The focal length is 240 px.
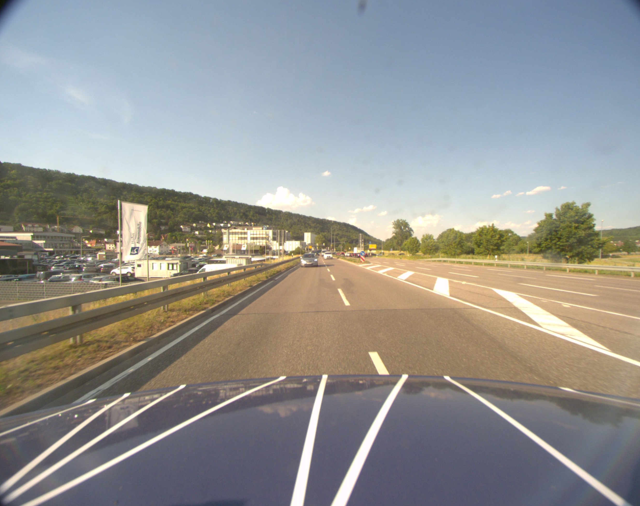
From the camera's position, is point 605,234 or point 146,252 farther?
point 605,234

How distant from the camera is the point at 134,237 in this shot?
55.3 ft

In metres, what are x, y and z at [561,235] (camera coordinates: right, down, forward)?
(32.65, -2.33, 31.29)

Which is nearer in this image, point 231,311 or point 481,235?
point 231,311

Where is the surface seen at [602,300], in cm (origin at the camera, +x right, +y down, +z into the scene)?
(830, 140, 673)

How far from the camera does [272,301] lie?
799 centimetres

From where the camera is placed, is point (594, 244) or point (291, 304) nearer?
point (291, 304)

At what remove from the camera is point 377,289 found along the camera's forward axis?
8.49 metres

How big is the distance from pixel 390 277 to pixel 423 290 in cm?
309

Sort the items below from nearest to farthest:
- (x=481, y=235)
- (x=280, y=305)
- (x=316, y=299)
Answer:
(x=280, y=305), (x=316, y=299), (x=481, y=235)

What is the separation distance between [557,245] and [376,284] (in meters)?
38.1

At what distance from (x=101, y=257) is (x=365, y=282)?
303ft

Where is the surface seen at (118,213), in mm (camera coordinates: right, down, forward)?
(-13256, -2586, 15977)

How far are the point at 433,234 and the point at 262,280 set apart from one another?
7594 cm

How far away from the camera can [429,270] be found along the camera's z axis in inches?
591

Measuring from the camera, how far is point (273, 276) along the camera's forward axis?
15035mm

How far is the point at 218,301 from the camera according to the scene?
24.7 ft

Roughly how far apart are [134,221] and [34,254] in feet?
208

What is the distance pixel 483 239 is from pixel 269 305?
54930 millimetres

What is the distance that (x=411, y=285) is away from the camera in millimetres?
9269

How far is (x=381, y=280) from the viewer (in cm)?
1085

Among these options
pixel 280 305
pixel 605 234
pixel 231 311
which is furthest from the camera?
pixel 605 234

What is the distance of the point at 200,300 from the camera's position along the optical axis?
722cm
